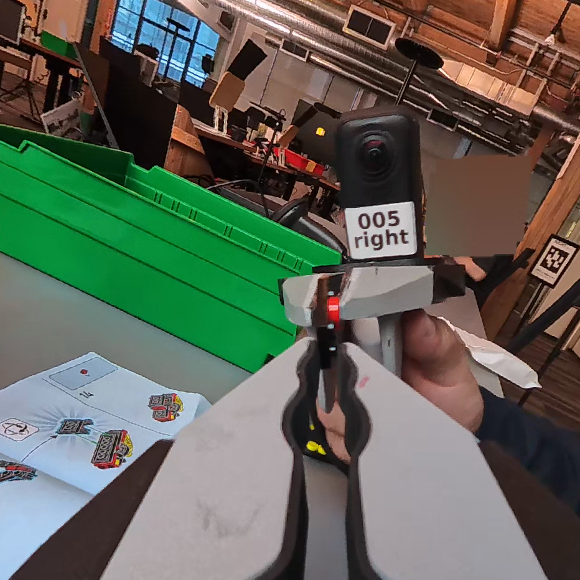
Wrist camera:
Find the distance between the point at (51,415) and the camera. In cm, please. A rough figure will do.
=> ~28 cm.
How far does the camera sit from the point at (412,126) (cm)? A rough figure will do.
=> ~28 cm.
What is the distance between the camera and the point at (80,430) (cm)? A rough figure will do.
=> ~27 cm.
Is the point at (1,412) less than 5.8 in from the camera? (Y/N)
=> N.
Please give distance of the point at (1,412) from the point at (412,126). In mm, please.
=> ~262 mm.
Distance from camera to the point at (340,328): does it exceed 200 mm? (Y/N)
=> N.
